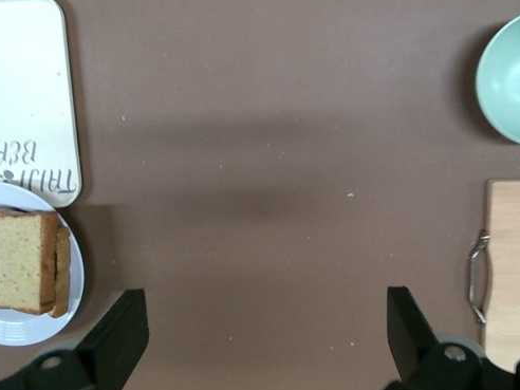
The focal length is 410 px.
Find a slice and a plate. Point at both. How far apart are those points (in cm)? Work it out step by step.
Slice: pixel (4, 249), depth: about 47.1 cm
Plate: pixel (10, 328), depth: about 53.6 cm
Gap in the image plane: about 12.6 cm
Depth gap = 53.6 - 47.1 = 6.5 cm
Straight-line distance = sqrt(gap in the image plane^2 + depth gap^2) = sqrt(12.6^2 + 6.5^2) = 14.2 cm
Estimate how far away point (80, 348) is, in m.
0.114
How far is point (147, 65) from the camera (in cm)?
48.7
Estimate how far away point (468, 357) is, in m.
0.101
